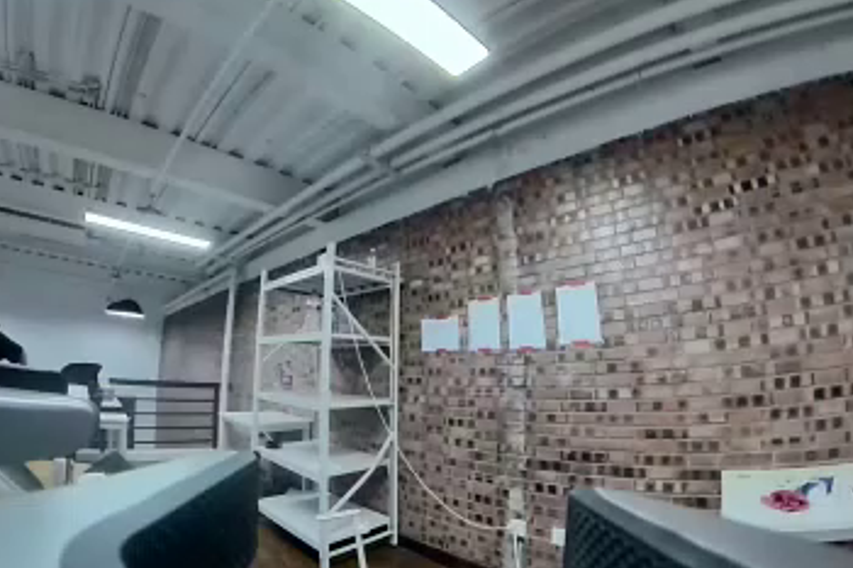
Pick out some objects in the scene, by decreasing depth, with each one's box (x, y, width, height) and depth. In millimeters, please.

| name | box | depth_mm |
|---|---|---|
| white table | [222, 410, 92, 24] | 2754 |
| white metal shelf | [263, 256, 129, 41] | 2597 |
| white paper sheet | [422, 317, 39, 36] | 2287 |
| white metal shelf | [258, 441, 130, 39] | 2268 |
| white metal shelf | [258, 492, 132, 64] | 2239 |
| white metal shelf | [258, 390, 132, 22] | 2196 |
| white paper sheet | [468, 297, 34, 54] | 2102 |
| white paper sheet | [507, 290, 39, 61] | 1921 |
| white paper sheet | [556, 283, 48, 63] | 1729 |

